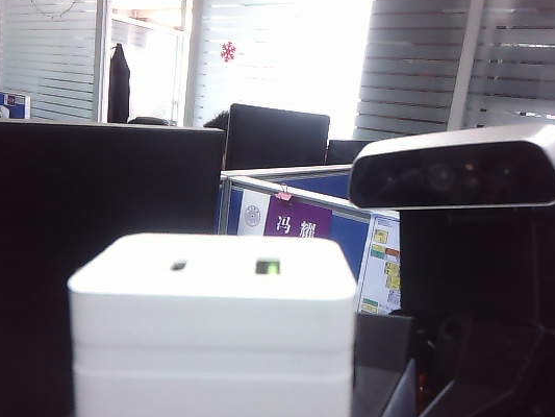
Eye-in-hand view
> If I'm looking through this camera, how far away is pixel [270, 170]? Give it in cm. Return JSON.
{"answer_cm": 93.0}
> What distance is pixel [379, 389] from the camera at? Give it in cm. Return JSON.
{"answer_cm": 15.7}
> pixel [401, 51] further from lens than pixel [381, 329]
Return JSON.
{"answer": true}
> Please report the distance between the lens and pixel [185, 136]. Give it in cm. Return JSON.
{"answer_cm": 50.0}
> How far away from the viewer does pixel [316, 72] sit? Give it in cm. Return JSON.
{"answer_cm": 202.5}
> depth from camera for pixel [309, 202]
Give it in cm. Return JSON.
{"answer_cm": 73.8}
